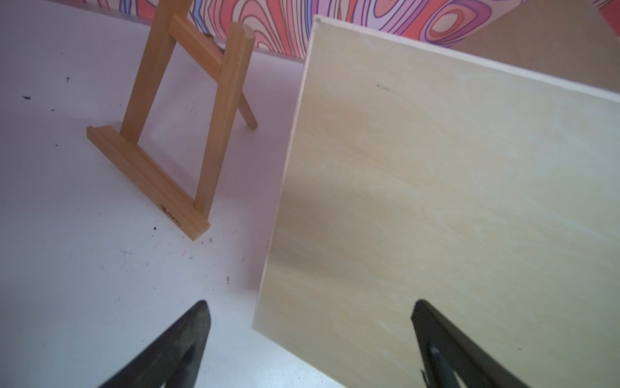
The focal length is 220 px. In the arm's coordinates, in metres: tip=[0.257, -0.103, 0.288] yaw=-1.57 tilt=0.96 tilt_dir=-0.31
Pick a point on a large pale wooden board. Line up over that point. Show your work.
Large pale wooden board: at (436, 201)
Going straight down, the gripper lands at: (236, 300)
Gap right in the picture ~ 0.084 m
Gap up in the picture ~ 0.059 m
Picture right, in the arm's axes = (cos(yaw), sin(yaw)) = (cos(-1.57), sin(-1.57)) = (0.001, -1.000)
Picture up, in the arm's axes = (-sin(yaw), cos(yaw)) = (1.000, 0.001)
Move = gap right * picture right + gap up * picture up = 0.084 * (0.001, -1.000) + 0.059 * (1.000, 0.001) = (0.059, -0.084) m
Goal = tip + move = (0.257, -0.103) + (0.059, -0.084) = (0.316, -0.187) m
Length of the move = sqrt(0.059**2 + (-0.084)**2) = 0.103 m
Lined up already (within 0.02 m)? 0.103 >= 0.02, so no
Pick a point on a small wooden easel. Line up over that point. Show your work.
Small wooden easel: at (222, 123)
Going straight down, the gripper lands at: (236, 300)
Gap right in the picture ~ -0.056 m
Gap up in the picture ~ 0.161 m
Picture right, in the arm's axes = (cos(yaw), sin(yaw)) = (cos(-1.57), sin(-1.57)) = (0.001, -1.000)
Picture up, in the arm's axes = (-sin(yaw), cos(yaw)) = (1.000, 0.001)
Move = gap right * picture right + gap up * picture up = -0.056 * (0.001, -1.000) + 0.161 * (1.000, 0.001) = (0.161, 0.056) m
Goal = tip + move = (0.257, -0.103) + (0.161, 0.056) = (0.418, -0.047) m
Length of the move = sqrt(0.161**2 + 0.056**2) = 0.170 m
Lined up already (within 0.02 m)? 0.170 >= 0.02, so no
